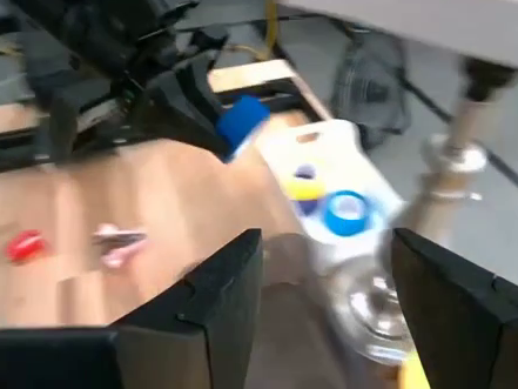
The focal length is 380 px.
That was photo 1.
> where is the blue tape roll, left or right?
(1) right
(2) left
1
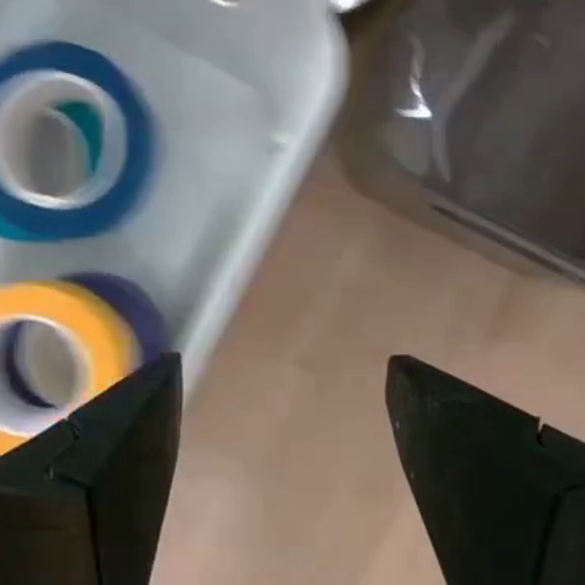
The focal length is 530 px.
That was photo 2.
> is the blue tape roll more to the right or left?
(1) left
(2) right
1
